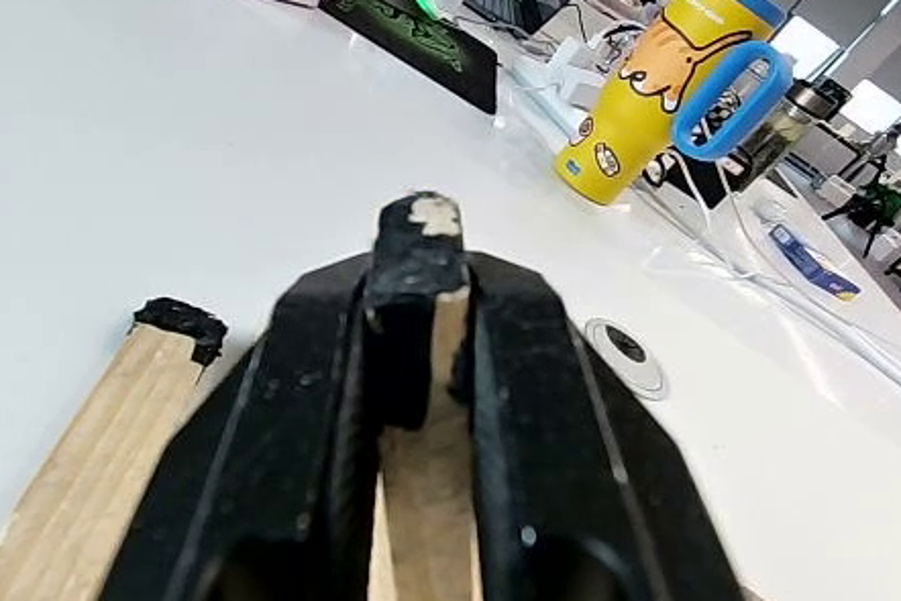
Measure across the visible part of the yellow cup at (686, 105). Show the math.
Physical size ≈ 11.5 cm
Edges: (626, 59), (736, 143)
Size in pixels = √((736 − 626)² + (143 − 59)²) = 138 px
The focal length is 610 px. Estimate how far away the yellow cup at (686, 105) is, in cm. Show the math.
Distance from the camera = focal length × physical size ÷ size in pixels = 610 × 11.5 ÷ 138 = 50.8 cm
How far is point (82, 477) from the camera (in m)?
0.14
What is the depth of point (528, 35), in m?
1.02
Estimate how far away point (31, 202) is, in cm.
21.3
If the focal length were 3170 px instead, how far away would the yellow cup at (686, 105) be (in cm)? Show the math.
Distance from the camera = focal length × physical size ÷ size in pixels = 3170 × 11.5 ÷ 138 = 264.2 cm
